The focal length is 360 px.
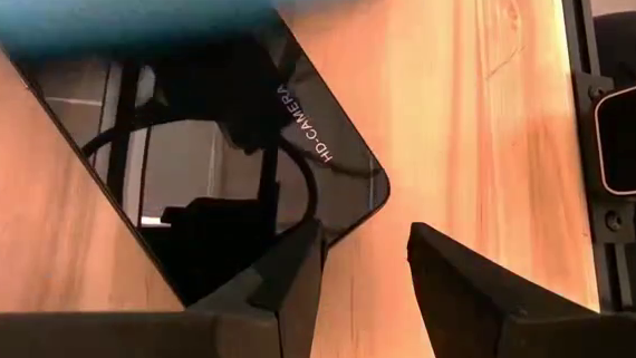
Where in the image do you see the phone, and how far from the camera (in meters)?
[198, 163], 0.101 meters

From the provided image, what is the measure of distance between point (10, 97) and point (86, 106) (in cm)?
1.9

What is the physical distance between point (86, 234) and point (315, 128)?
0.07m

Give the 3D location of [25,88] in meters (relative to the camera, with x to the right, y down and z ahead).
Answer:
(-0.077, -0.024, 0.098)

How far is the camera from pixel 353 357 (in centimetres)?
10.7

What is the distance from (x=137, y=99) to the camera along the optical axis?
0.330ft

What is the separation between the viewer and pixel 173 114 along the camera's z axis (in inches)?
4.02

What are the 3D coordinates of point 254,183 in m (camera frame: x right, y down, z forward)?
(-0.018, 0.001, 0.104)

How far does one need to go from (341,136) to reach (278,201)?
1.13 inches

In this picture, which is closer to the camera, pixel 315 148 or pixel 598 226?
pixel 315 148

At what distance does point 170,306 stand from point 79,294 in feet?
0.07

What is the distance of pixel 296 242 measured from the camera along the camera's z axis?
0.289ft

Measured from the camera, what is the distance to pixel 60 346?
0.04 meters

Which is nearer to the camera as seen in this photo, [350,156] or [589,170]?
[350,156]

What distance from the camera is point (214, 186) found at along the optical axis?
0.332 feet

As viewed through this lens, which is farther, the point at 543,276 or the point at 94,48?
the point at 543,276

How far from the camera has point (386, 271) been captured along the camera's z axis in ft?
0.37

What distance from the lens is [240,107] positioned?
10.8 cm
